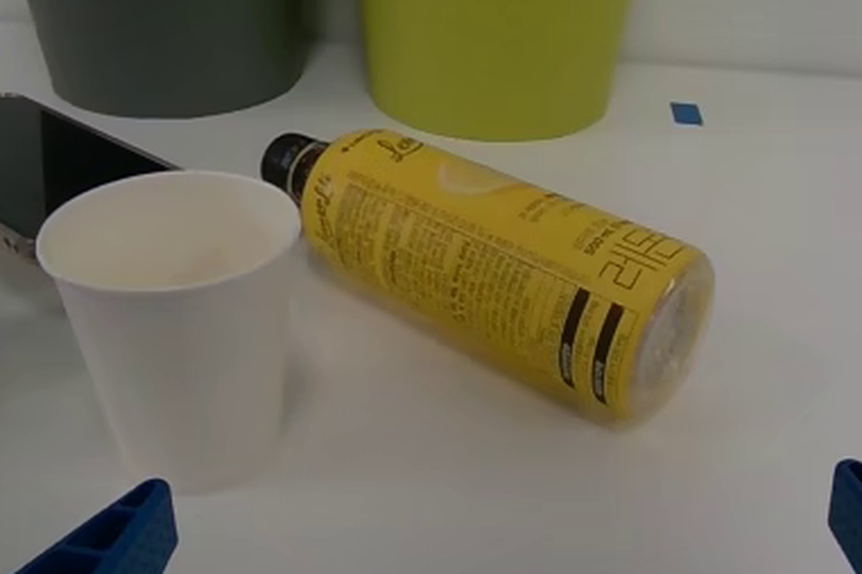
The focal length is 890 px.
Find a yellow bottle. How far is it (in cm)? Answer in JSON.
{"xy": [591, 310], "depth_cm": 29.1}
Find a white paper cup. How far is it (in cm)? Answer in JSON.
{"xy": [179, 315], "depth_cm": 23.5}
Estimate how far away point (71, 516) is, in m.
0.267
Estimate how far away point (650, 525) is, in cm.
28.1
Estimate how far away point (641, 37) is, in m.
0.679
